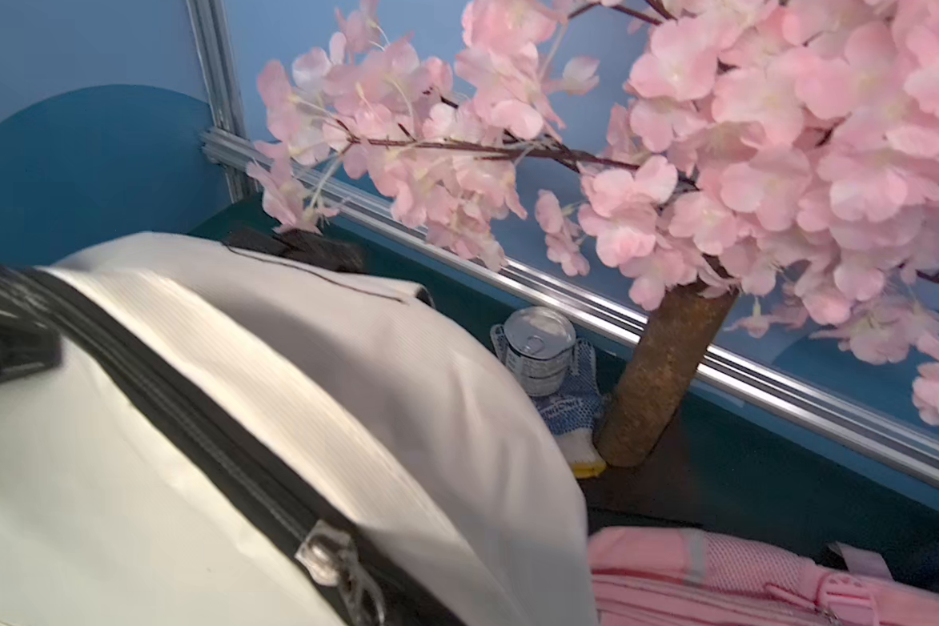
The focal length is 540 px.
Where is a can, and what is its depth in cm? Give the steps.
Position in the image: (539, 334)
Edges: (540, 306), (540, 396)
Size in the image = 396 - 306 = 90 px
Actual size ≈ 10.2 cm
Depth = focal length * actual size / size in the image = 540 * 10.2 / 90 = 61.2 cm
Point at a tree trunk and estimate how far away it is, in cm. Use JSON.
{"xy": [683, 327], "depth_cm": 43.0}
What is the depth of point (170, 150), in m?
0.787
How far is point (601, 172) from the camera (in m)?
0.314
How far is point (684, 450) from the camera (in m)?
0.590
